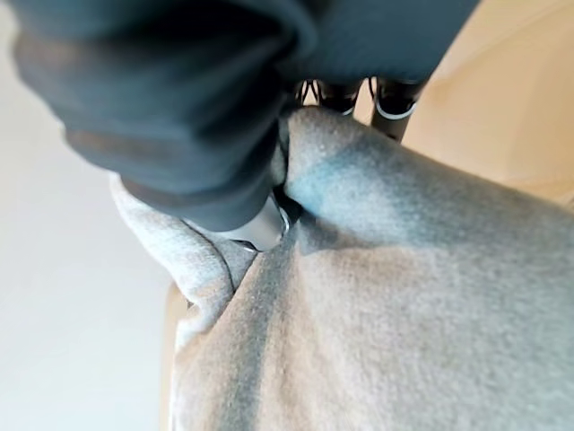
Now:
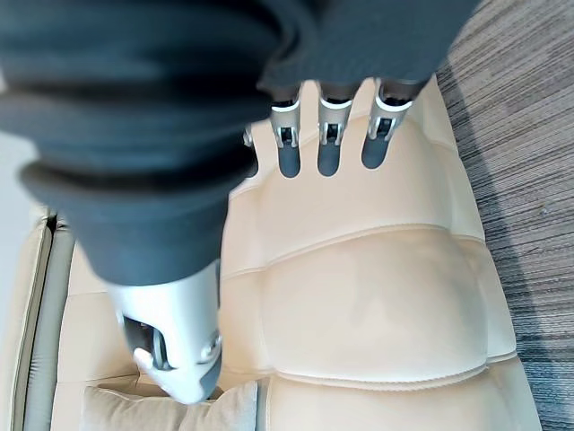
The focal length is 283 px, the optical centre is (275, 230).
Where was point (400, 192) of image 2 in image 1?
out of view
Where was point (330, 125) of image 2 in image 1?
moved
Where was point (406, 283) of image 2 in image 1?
out of view
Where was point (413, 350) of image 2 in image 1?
out of view
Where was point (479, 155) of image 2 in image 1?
out of view
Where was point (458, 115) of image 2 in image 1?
out of view
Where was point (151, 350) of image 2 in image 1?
on the gripper
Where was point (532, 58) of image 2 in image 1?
out of view
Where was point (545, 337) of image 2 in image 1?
out of view
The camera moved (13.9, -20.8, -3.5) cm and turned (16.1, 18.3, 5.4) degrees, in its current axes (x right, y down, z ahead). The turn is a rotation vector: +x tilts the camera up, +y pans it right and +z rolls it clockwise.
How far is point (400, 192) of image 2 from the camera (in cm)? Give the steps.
In image 1: out of view, so can't triangulate
Depth ≈ 41.1 cm
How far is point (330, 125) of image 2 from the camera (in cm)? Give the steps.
In image 1: it moved, so can't triangulate
Depth ≈ 15.2 cm
